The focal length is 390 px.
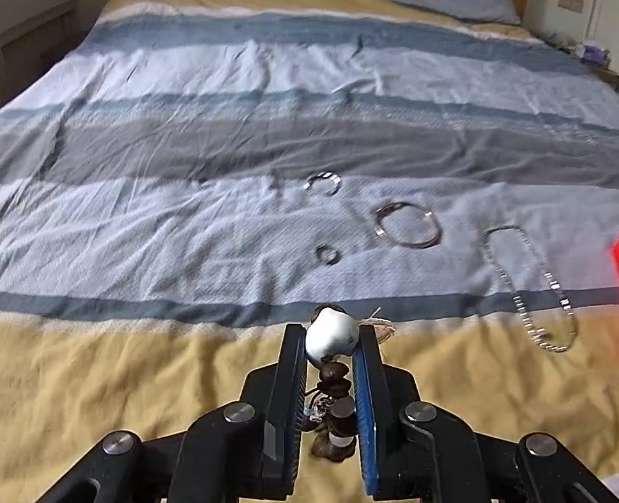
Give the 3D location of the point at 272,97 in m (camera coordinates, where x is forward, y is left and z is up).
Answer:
(0.626, 0.064, 0.258)

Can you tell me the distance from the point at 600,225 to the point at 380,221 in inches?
12.02

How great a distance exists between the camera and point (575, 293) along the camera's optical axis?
1.116 ft

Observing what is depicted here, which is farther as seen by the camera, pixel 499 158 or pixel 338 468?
pixel 499 158

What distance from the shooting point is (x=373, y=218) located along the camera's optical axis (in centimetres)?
41.3

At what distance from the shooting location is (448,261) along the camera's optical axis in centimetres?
37.0

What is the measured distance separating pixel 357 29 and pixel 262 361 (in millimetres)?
1028

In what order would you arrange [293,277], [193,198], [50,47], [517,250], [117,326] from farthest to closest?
[50,47] → [193,198] → [517,250] → [293,277] → [117,326]

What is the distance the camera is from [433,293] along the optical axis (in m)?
0.339

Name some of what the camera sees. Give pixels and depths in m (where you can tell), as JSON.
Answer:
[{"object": "striped bedspread", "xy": [193, 132], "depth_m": 0.534}, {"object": "dark-and-white beaded bracelet", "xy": [332, 333]}]

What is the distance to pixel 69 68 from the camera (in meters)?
0.783

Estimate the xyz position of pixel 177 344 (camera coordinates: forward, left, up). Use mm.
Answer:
(296, 105, -74)

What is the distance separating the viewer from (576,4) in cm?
146.3

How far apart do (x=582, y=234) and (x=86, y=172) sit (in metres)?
0.646

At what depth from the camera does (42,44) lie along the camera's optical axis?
4.494ft

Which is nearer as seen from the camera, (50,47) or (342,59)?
(342,59)

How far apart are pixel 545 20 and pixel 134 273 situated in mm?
2260

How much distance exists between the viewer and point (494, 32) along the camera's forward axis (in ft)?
3.907
